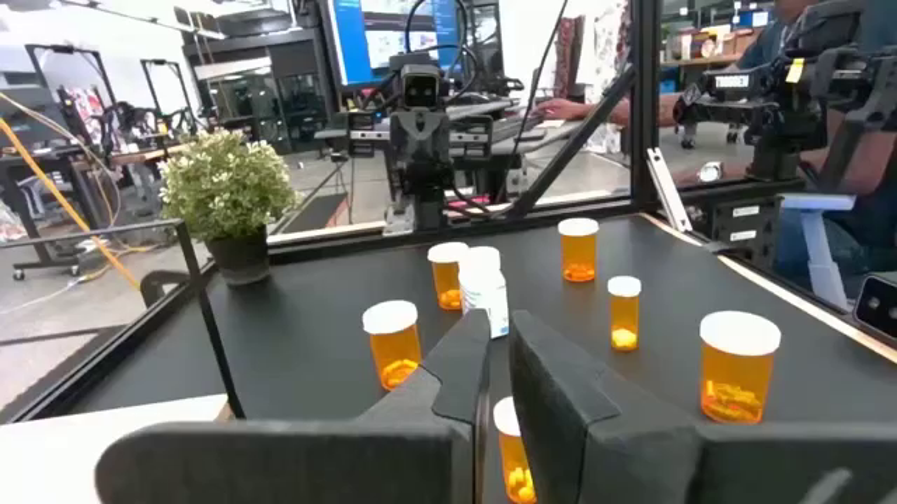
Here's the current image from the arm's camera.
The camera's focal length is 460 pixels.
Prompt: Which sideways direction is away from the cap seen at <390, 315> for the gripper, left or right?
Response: right

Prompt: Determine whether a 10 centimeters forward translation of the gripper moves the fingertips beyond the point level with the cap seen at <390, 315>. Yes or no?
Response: no

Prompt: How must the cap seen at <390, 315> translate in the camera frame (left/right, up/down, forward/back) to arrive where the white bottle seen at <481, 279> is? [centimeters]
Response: right: 7.9 / up: 2.8 / forward: 4.9

